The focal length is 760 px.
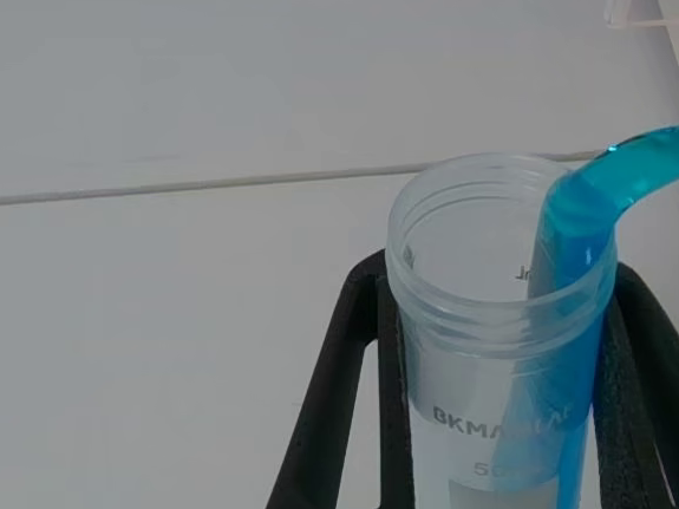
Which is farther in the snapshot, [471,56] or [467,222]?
[471,56]

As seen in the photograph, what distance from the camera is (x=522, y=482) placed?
120mm

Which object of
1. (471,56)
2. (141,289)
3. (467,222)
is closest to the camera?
(467,222)

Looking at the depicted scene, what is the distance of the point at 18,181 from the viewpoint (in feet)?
1.440

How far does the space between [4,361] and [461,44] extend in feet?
0.983

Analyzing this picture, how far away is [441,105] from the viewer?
43.2 cm

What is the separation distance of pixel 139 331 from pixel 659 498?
13.41 inches

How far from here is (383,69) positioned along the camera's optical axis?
44.8 cm

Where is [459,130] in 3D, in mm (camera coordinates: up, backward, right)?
(68, -423, 68)

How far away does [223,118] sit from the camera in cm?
44.3

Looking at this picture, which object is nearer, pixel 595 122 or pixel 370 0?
pixel 595 122

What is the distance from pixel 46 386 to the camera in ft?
1.252

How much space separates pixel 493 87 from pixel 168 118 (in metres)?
0.184

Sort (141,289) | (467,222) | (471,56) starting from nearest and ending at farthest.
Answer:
(467,222) → (141,289) → (471,56)

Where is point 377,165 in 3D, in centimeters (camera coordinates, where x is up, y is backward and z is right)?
(4.7, -41.8, 2.2)

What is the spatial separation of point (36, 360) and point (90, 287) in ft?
0.144

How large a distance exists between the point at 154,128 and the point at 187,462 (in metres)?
0.191

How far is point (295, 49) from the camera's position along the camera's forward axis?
46.0 centimetres

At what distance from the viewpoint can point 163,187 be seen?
42.7 centimetres

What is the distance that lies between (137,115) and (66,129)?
0.130ft

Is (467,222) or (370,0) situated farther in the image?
(370,0)

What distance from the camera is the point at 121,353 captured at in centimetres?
38.5

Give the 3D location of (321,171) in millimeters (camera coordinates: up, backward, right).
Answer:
(44, -420, -8)
